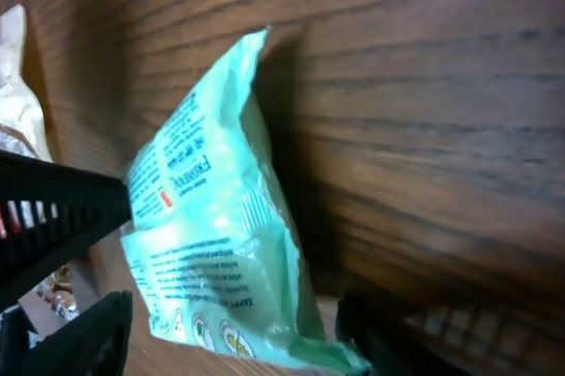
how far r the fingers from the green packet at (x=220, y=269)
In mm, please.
12 mm
